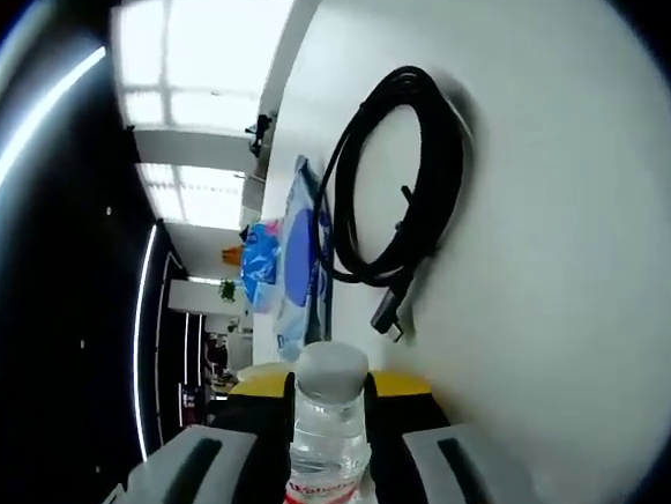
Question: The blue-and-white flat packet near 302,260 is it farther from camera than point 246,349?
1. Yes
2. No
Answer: 2.

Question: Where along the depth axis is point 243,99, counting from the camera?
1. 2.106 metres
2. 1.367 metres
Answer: 1.

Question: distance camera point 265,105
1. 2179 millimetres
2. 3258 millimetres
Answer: 1.

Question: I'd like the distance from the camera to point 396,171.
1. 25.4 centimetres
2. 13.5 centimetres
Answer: 2.

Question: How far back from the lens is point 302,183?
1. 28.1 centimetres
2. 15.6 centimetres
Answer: 1.

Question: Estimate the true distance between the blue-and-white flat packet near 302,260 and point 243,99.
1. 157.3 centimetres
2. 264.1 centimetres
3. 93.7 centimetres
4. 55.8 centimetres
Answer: 2.

